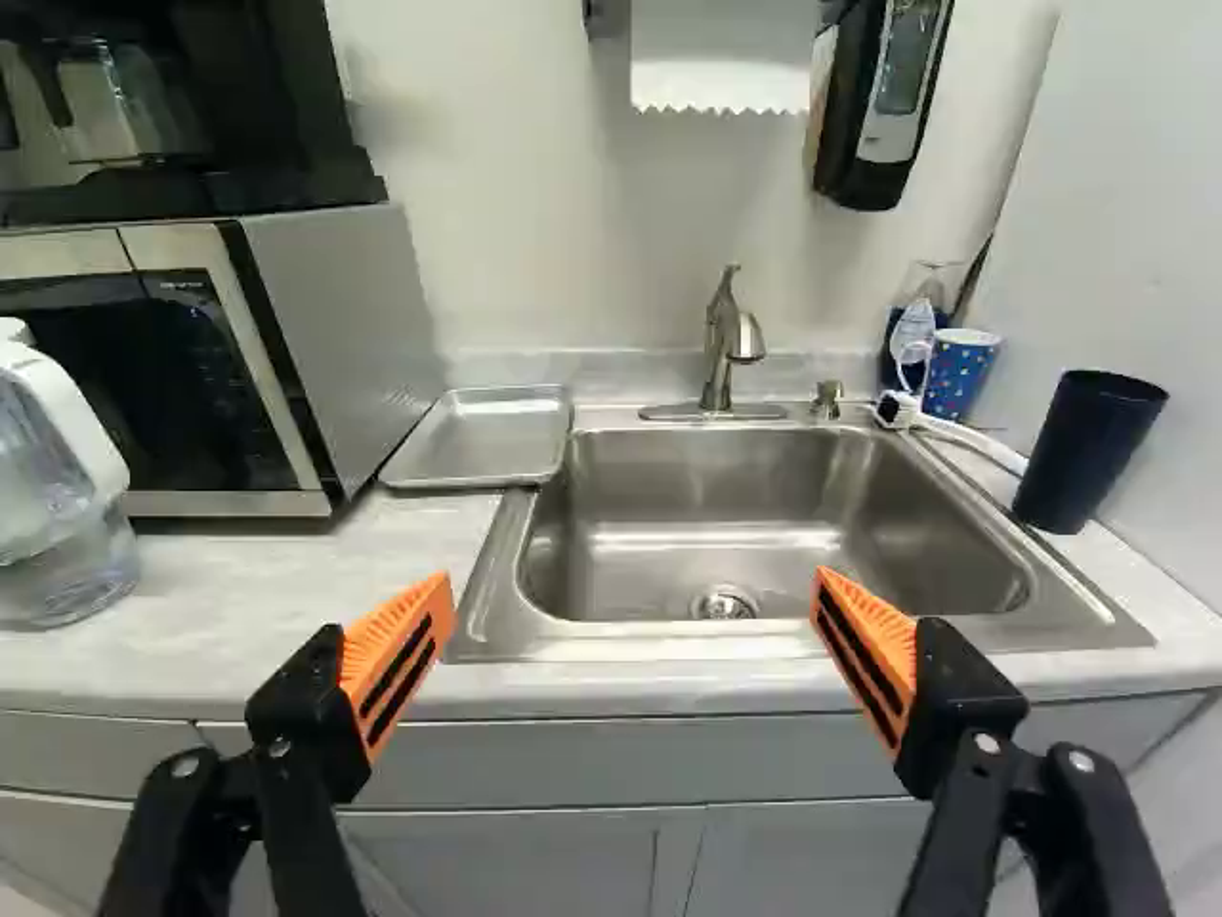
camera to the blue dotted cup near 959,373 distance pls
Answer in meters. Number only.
0.687
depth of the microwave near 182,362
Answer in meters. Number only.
0.411
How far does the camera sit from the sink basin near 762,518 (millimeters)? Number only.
808
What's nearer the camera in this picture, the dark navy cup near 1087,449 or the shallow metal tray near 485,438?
dark navy cup
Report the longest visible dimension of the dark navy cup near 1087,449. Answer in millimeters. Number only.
182
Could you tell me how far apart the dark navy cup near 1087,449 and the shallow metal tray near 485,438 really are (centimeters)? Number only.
73.7
